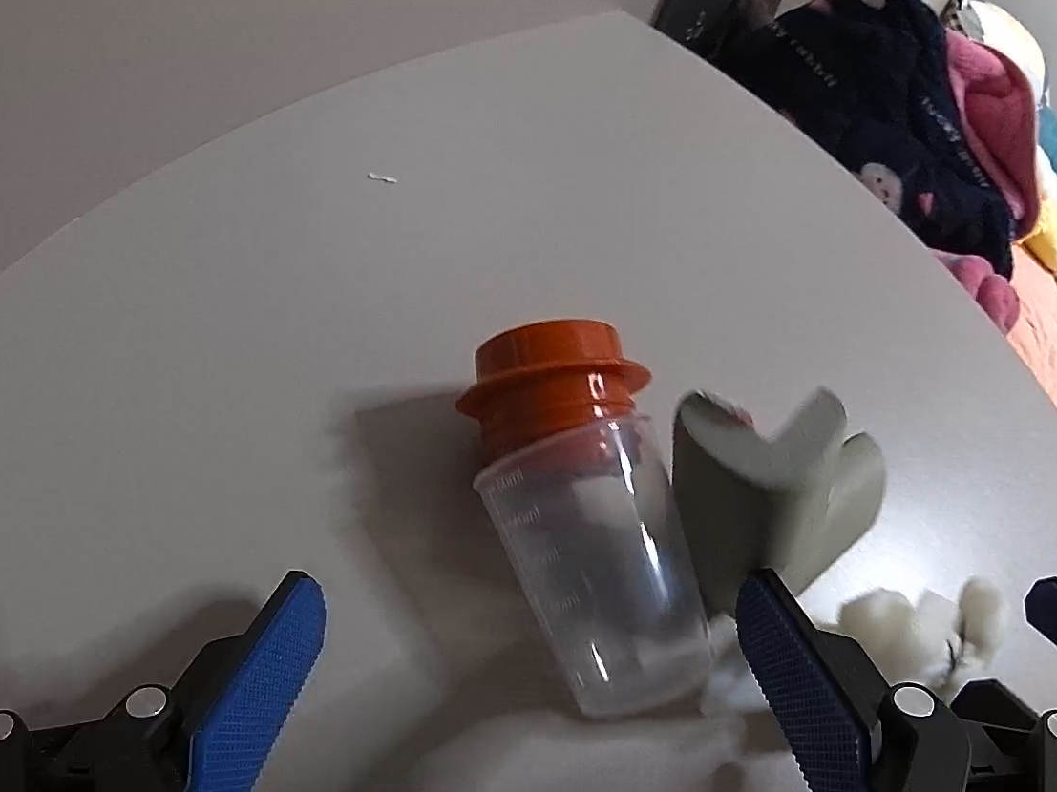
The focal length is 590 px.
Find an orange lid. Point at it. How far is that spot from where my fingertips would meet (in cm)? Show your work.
Where the fingertips would meet: pixel (533, 590), depth ≈ 13.1 cm
Orange lid: pixel (549, 379), depth ≈ 11.5 cm
Ahead = object depth − fingertip depth = 11.5 − 13.1 = -1.6 cm
Right of the fingertips ≈ 0.3 cm
Down from the fingertips ≈ -4.6 cm
Total distance = √(ahead² + right² + down²) = √((-1.6)² + 0.3² + (-4.6)²) = 4.9 cm
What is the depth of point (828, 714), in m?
0.072
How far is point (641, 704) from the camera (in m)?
0.112
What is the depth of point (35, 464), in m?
0.119
